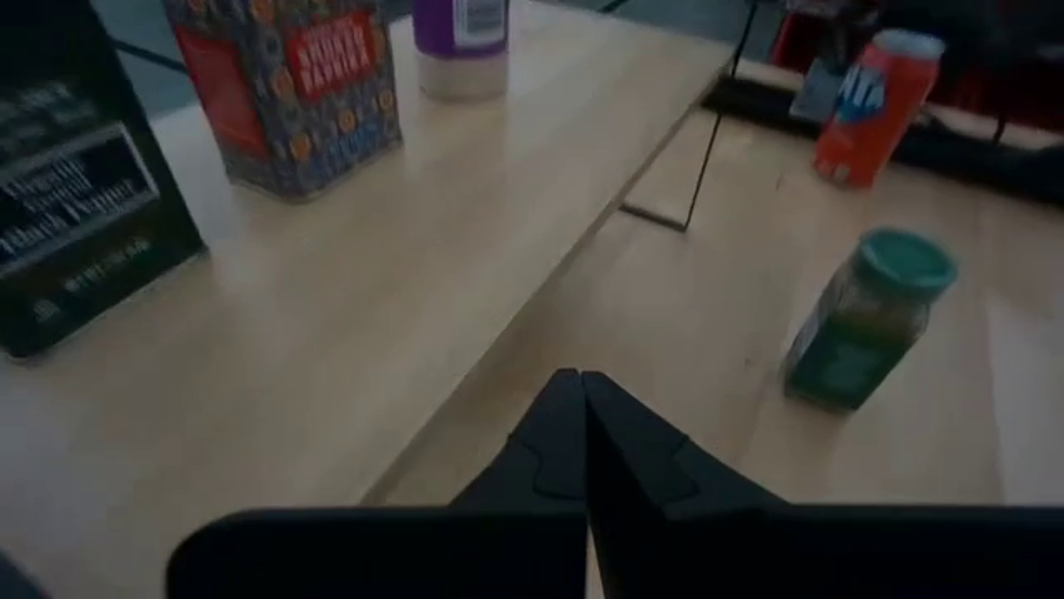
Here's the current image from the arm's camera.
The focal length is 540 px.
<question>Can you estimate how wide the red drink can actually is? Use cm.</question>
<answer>~6.5 cm</answer>
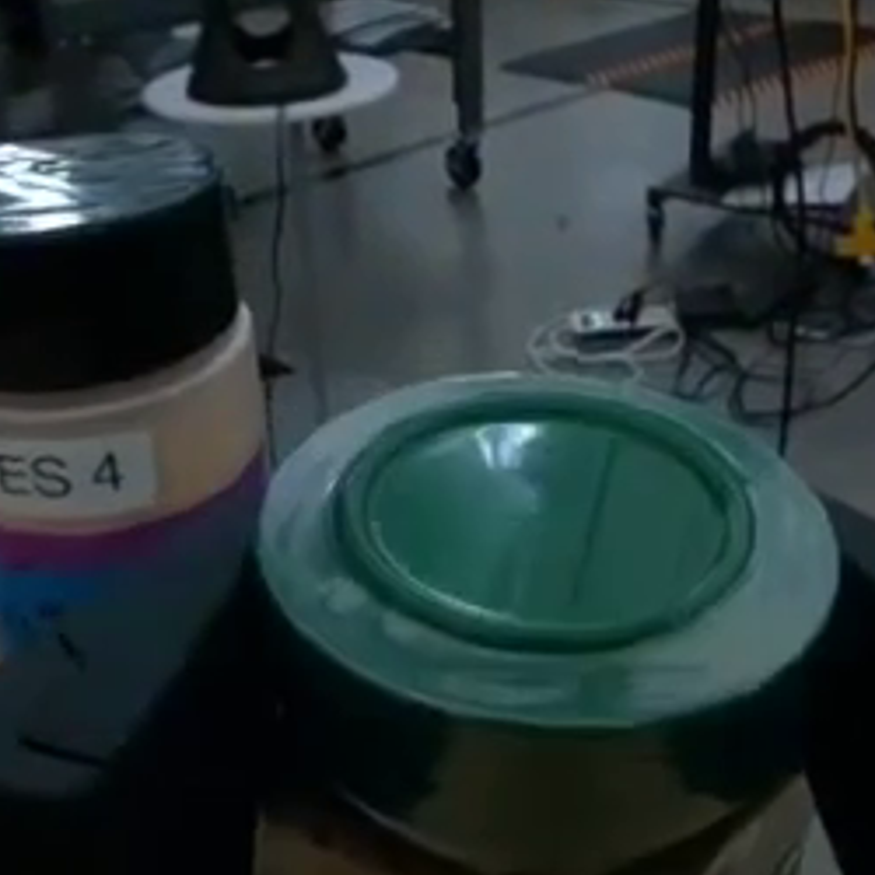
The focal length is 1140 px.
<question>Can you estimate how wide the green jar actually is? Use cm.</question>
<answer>~3.8 cm</answer>
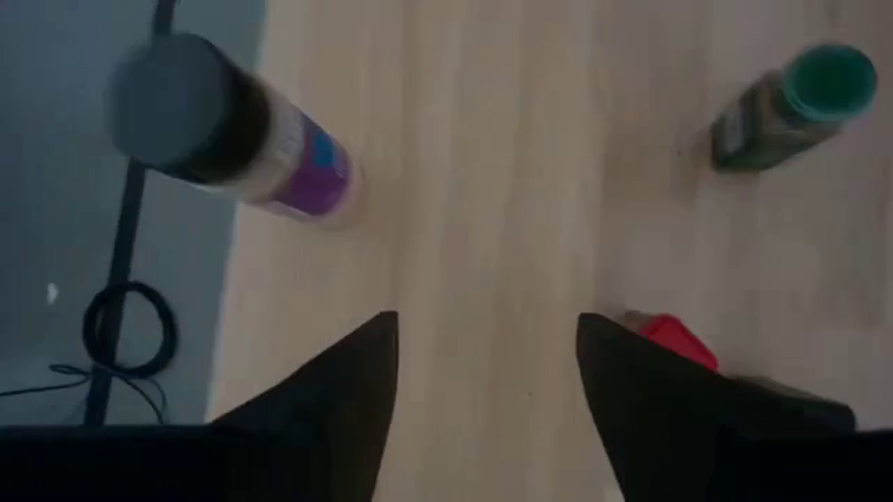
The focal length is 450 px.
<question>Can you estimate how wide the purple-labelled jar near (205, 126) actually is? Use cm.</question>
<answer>~4.0 cm</answer>
